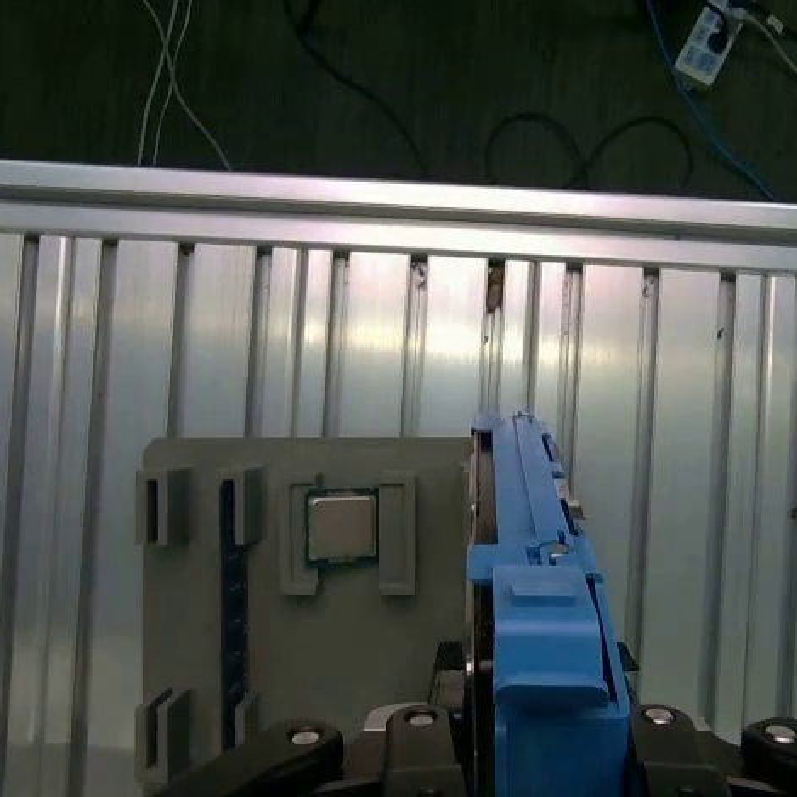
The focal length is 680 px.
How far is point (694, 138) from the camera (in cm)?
120.6
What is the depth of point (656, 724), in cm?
11.1
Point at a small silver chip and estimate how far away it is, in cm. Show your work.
Position in the image: (342, 532)
Endpoints: (308, 528), (374, 528)
Size in pixels = 374 − 308 = 66 px
True size ≈ 3.1 cm
Distance from the camera = focal length × true size ÷ size in pixels = 680 × 3.1 ÷ 66 = 31.9 cm
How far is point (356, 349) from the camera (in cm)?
34.6
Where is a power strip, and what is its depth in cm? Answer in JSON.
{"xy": [700, 63], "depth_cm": 119.0}
